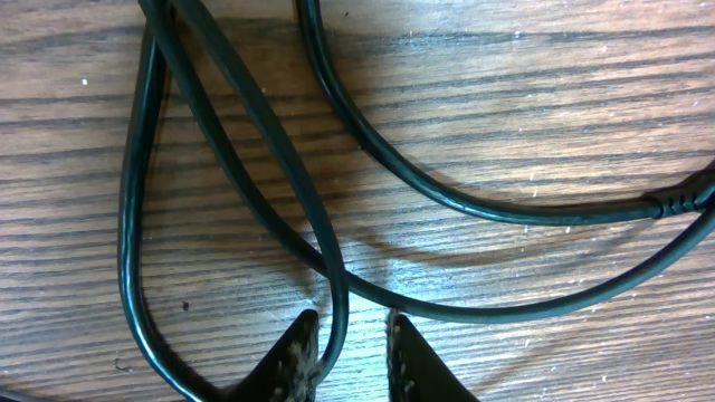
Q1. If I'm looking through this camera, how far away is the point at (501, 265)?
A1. 0.106 m.

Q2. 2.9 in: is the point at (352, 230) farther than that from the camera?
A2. Yep.

